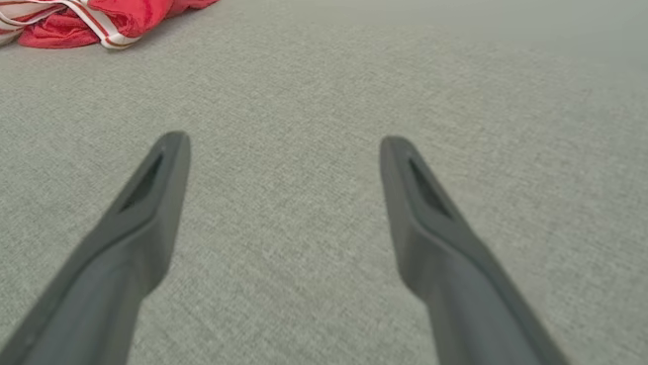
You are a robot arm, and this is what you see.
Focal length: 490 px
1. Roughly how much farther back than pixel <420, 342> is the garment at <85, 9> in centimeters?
Depth-wise, the garment at <85, 9> exceeds pixel <420, 342> by 19.6 cm.
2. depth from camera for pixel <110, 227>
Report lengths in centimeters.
The estimated depth of pixel <110, 227> from the camera is 7.9 cm.
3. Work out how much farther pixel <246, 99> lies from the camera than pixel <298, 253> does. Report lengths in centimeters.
The extra depth of pixel <246, 99> over pixel <298, 253> is 9.2 cm.
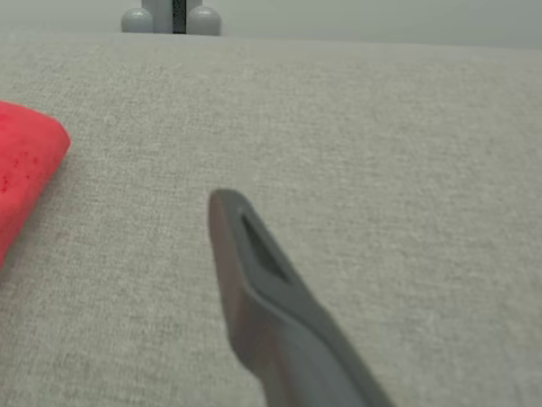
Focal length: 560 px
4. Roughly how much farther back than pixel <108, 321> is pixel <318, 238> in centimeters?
Depth-wise, pixel <318, 238> exceeds pixel <108, 321> by 3.8 cm.
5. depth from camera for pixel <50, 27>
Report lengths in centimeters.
The estimated depth of pixel <50, 27> from the camera is 61.6 cm.
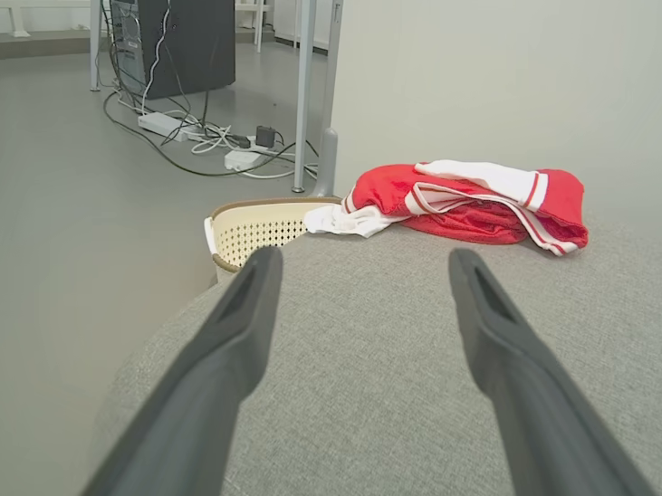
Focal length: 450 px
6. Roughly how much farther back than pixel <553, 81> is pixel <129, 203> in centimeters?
Depth-wise, pixel <129, 203> exceeds pixel <553, 81> by 55.8 cm.
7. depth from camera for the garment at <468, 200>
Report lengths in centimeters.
The estimated depth of the garment at <468, 200> from the camera is 39.9 cm.
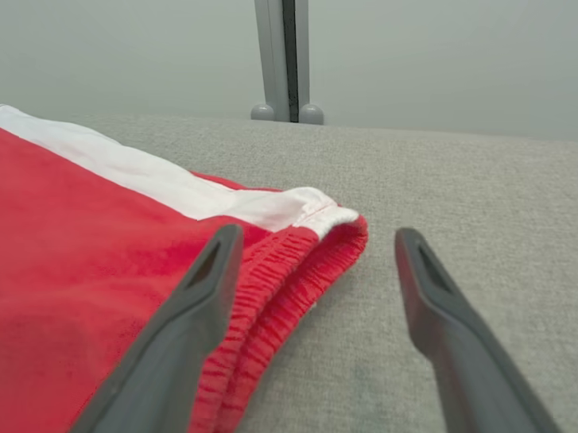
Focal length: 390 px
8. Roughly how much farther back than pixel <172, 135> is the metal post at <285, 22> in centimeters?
Depth-wise, the metal post at <285, 22> exceeds pixel <172, 135> by 23.3 cm.
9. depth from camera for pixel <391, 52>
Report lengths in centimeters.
The estimated depth of pixel <391, 52> from the camera is 52.4 cm.
